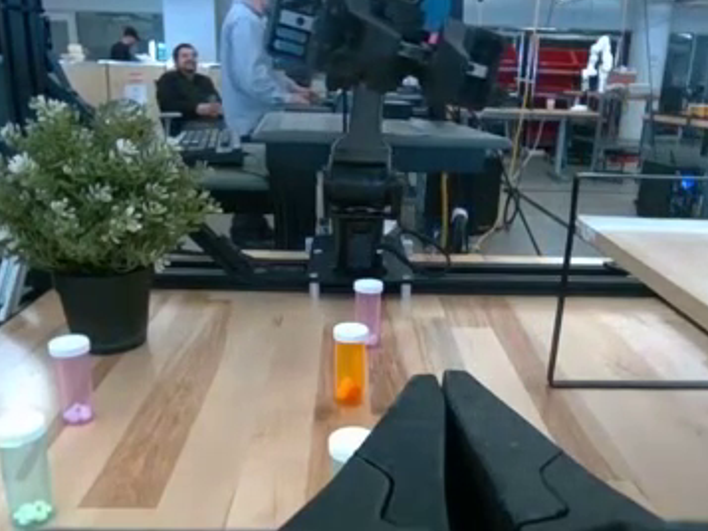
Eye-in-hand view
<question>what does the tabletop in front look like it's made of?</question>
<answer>Wood planks</answer>
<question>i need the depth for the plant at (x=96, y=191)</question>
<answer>53.2 cm</answer>
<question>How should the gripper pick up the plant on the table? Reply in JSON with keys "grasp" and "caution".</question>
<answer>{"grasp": "hold the dark pot by its rim or sides and keep it upright", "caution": "don't grab or crush the foliage"}</answer>
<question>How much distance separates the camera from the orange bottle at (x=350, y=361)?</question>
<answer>50.8 cm</answer>
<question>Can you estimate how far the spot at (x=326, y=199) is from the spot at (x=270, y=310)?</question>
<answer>14.4 cm</answer>
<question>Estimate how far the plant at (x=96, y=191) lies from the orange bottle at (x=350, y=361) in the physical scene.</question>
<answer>24.8 cm</answer>
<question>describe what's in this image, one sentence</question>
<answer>A gripper reaches over a wooden table holding several white-capped translucent bottles and a potted plant, with black robot hardware and people in a workshop-like space behind.</answer>
